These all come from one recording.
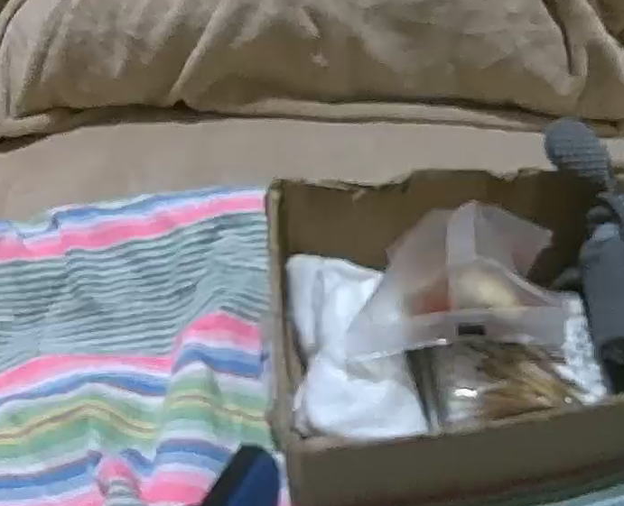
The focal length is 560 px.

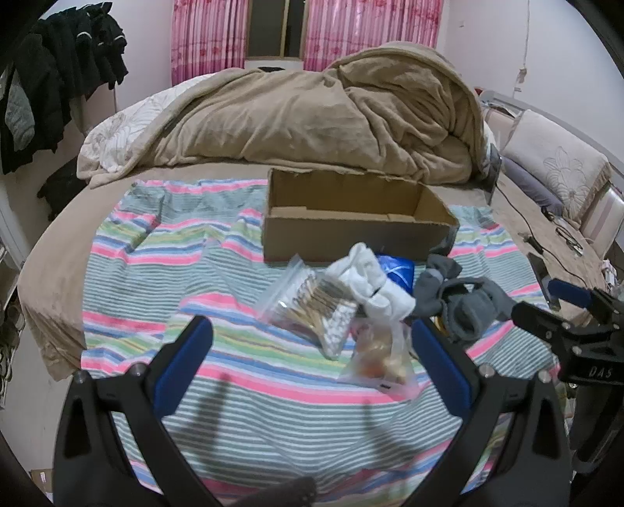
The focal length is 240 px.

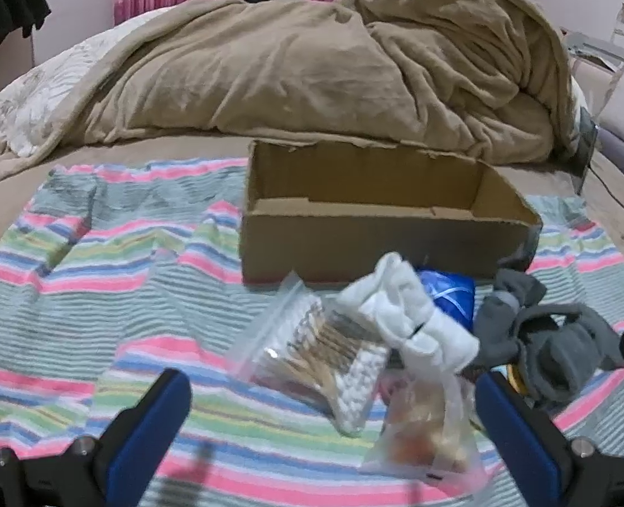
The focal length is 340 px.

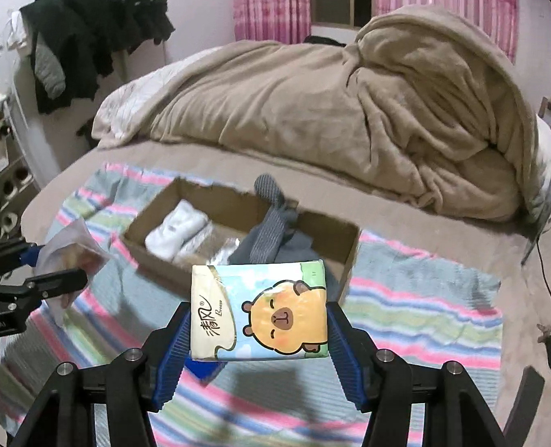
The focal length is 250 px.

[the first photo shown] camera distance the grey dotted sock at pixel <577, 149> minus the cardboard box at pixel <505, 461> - 5.7 cm
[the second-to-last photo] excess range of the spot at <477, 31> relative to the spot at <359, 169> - 11.9 cm
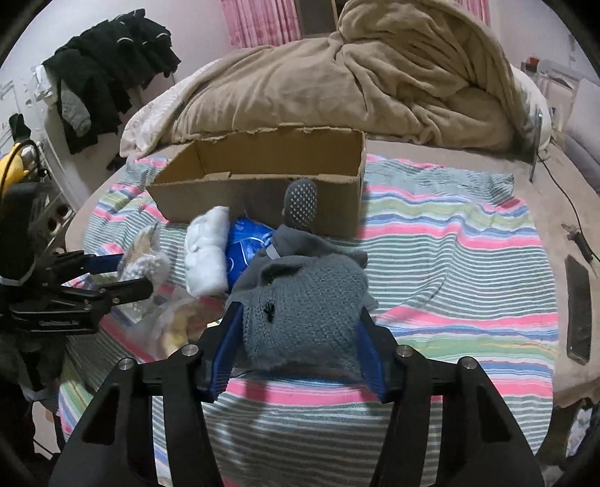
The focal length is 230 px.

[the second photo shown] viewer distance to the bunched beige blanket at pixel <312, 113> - 49.5 cm
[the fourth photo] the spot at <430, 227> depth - 39.8 cm
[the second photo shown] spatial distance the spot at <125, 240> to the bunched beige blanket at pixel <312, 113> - 46.9 cm
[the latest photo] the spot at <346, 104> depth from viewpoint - 40.0 cm
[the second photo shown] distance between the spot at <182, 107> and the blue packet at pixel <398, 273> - 65.0 cm
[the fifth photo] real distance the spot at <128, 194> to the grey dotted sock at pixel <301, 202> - 42.3 cm
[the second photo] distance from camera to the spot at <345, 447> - 13.7 cm
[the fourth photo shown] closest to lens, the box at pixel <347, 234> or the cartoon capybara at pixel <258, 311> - the cartoon capybara
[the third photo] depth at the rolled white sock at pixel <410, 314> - 20.1 cm
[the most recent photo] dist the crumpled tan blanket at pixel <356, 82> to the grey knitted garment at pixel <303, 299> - 47.5 cm
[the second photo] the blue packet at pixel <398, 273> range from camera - 26.4 cm
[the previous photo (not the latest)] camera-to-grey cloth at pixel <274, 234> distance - 25.4 cm
